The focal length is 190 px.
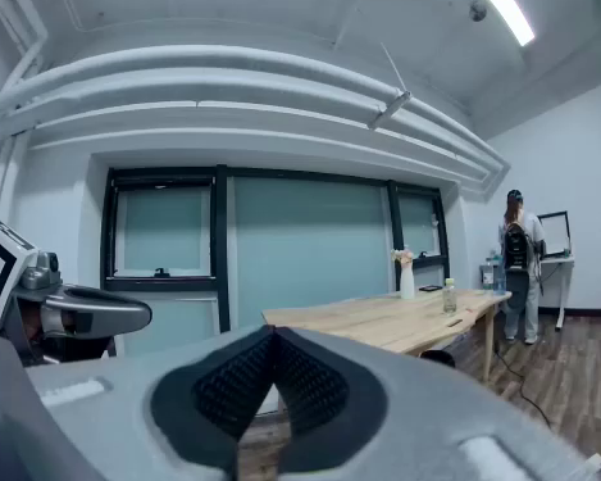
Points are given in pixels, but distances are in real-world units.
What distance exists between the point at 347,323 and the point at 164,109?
1.631 metres

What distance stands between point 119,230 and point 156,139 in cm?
78.7

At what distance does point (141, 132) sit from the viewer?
939 mm

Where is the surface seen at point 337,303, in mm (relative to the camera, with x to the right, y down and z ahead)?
(258, 426, 1299)

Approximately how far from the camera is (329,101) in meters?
1.104

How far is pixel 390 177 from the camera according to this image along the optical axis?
6.454 feet

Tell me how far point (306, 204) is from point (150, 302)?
151.1cm

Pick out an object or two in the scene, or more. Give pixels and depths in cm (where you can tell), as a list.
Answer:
- person (517, 262)
- vase (406, 273): 125.6 cm
- bottle (449, 294)

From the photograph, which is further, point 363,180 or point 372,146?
point 363,180

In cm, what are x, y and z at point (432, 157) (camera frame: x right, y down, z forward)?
(151.6, -91.3, 192.4)

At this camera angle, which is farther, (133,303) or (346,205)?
(346,205)

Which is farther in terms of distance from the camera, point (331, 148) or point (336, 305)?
point (331, 148)

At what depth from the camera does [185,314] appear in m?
1.240

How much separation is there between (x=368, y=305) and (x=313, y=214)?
896mm

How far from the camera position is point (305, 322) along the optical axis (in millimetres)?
935

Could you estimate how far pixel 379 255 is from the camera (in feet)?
6.441

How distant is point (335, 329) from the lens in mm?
840

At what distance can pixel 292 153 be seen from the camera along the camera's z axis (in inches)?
52.56
